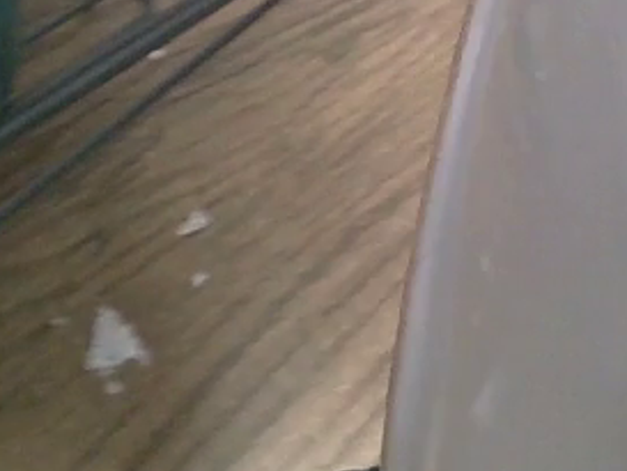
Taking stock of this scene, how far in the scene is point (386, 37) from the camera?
0.331 metres

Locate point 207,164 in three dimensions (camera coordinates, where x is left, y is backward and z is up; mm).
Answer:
(31, -277, 21)

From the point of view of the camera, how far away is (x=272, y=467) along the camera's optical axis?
26.3cm

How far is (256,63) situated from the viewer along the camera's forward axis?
296 millimetres

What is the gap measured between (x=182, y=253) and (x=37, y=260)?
0.130ft

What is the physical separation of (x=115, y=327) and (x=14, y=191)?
4.3 cm

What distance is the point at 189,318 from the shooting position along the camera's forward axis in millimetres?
261

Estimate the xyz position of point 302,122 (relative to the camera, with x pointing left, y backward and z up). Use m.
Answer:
(0.003, -0.300, 0.037)

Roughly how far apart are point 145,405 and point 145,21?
0.372ft

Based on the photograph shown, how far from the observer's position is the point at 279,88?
299 millimetres

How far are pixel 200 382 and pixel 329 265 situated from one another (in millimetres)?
57

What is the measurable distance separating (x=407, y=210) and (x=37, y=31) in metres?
0.130

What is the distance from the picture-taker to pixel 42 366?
238 mm

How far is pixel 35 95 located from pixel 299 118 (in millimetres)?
83

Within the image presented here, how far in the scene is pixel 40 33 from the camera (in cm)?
25.6

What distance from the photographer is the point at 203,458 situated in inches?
9.96

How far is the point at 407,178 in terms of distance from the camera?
12.51 inches

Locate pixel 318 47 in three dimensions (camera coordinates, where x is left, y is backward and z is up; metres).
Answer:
(-0.002, -0.312, 0.065)
